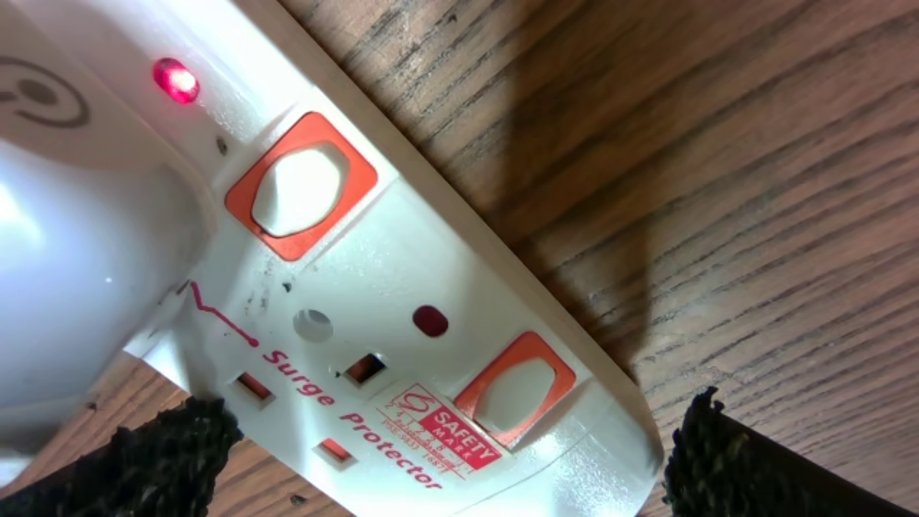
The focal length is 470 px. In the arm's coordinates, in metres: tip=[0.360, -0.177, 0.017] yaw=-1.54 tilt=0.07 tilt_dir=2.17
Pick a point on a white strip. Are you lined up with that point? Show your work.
White strip: pixel (432, 289)
Where the gripper would land: (454, 428)
Offset right in the image ≈ -0.004 m
Offset up in the image ≈ 0.032 m
Image right, in the arm's axes = (cos(yaw), sin(yaw)) = (cos(-1.54), sin(-1.54)) = (0.031, -1.000)
Image up, in the arm's axes = (-sin(yaw), cos(yaw)) = (1.000, 0.031)
Move = offset right × image right + offset up × image up = -0.004 × (0.031, -1.000) + 0.032 × (1.000, 0.031) = (0.032, 0.005) m
Target = tip + move = (0.360, -0.177) + (0.032, 0.005) = (0.392, -0.172) m
Length of the move = √(0.032² + 0.005²) = 0.032 m
Lined up (within 0.02 m)? 0.032 ≥ 0.02, so no
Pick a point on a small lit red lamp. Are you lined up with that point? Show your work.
Small lit red lamp: pixel (177, 81)
Where the gripper would land: (454, 428)
Offset right in the image ≈ -0.041 m
Offset up in the image ≈ 0.066 m
Image right, in the arm's axes = (cos(yaw), sin(yaw)) = (cos(-1.54), sin(-1.54)) = (0.031, -1.000)
Image up, in the arm's axes = (-sin(yaw), cos(yaw)) = (1.000, 0.031)
Move = offset right × image right + offset up × image up = -0.041 × (0.031, -1.000) + 0.066 × (1.000, 0.031) = (0.065, 0.043) m
Target = tip + move = (0.360, -0.177) + (0.065, 0.043) = (0.425, -0.134) m
Length of the move = √(0.065² + 0.043²) = 0.078 m
Lined up (within 0.02 m)? 0.078 ≥ 0.02, so no
